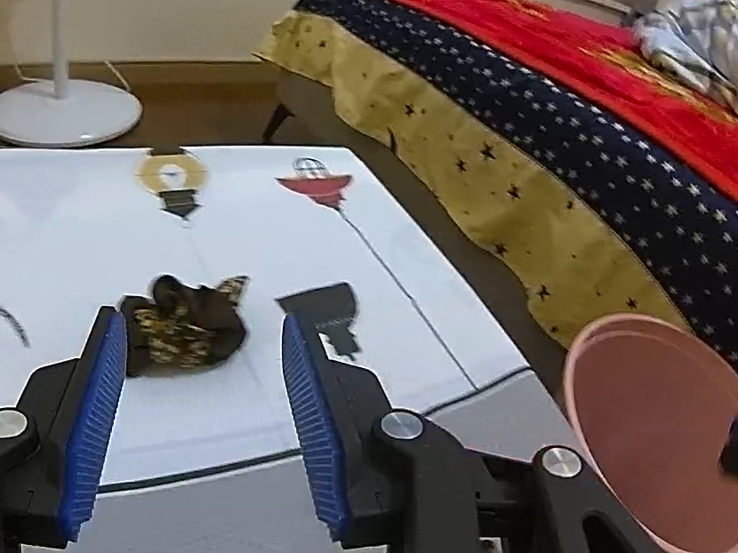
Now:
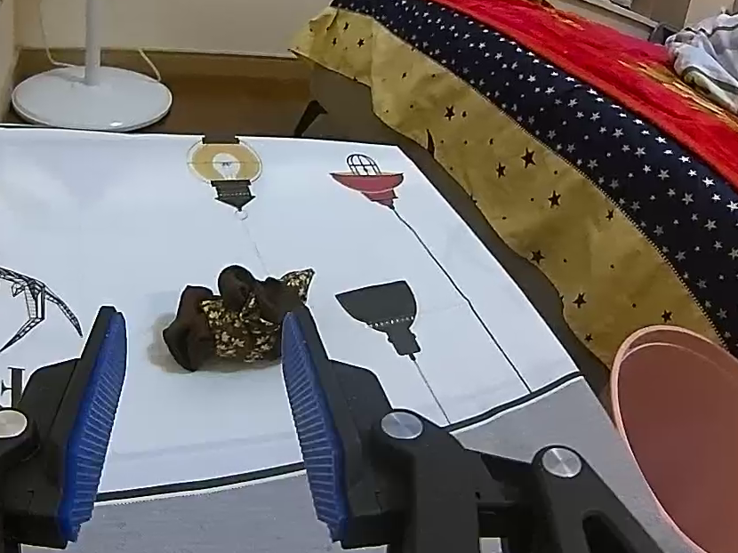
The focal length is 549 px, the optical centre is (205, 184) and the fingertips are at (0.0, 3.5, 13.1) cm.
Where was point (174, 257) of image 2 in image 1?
[118, 268]
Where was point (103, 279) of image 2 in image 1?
[50, 292]
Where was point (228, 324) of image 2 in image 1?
[160, 331]
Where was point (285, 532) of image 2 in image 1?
[220, 529]
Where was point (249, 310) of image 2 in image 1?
[179, 318]
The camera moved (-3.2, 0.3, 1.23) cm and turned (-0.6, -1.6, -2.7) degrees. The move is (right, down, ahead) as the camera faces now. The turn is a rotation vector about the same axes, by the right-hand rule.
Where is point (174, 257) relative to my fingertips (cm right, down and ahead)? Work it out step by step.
Match in image 1: (118, 268)
Lens distortion: small
With the camera's turn undone = (118, 268) rotated by (0.6, 1.6, 2.7) degrees = (130, 258)
Parallax in x = 130 - 174 = -44 px
Pixels from centre = 130 - 205 = -75 px
Depth = (focal length * move right - pixels from centre * move ahead) / parallax = (549 * (-3.2) - (-75) * 1.23) / (-44) = (-1756.8 - (-92.25)) / (-44) = -1664.55 / (-44) = 37.8 cm
Right of the camera = (x - centre x) * depth / focal length = (174 - 205) * 37.8 / 549 = -2.1 cm
Down from the camera = (y - centre y) * depth / focal length = (257 - 184) * 37.8 / 549 = 5.0 cm
Offset = (right, down, depth) - fingertips = (-2.1, 5.0, 37.8) - (0.0, 3.5, 13.1) = (-2.1, 1.5, 24.7) cm
Between the fingers? no
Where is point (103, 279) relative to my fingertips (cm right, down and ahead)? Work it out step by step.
Match in image 1: (50, 292)
Lens distortion: too large to triangulate
Estimated depth ~ 35.2 cm
Right of the camera ~ -6.7 cm
Down from the camera ~ 6.2 cm
Offset = (right, down, depth) - fingertips = (-6.7, 6.2, 35.2) - (0.0, 3.5, 13.1) = (-6.7, 2.7, 22.1) cm
Between the fingers? no
